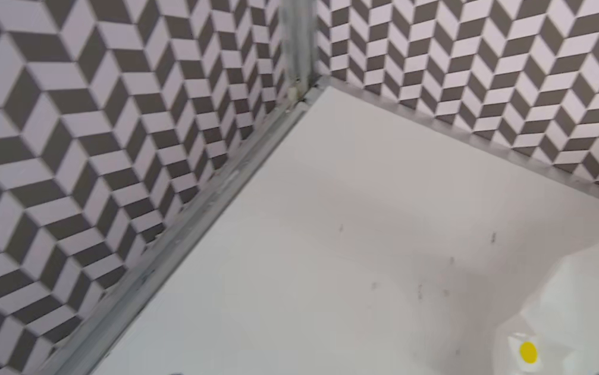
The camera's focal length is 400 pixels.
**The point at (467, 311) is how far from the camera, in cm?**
approx. 33.3 centimetres

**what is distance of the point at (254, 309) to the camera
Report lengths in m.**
approx. 0.351 metres

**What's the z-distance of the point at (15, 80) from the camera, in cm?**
approx. 26.9 centimetres

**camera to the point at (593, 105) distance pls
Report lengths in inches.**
approx. 13.8 inches

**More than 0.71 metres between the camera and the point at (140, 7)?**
no

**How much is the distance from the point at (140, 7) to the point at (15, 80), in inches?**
approx. 3.7 inches

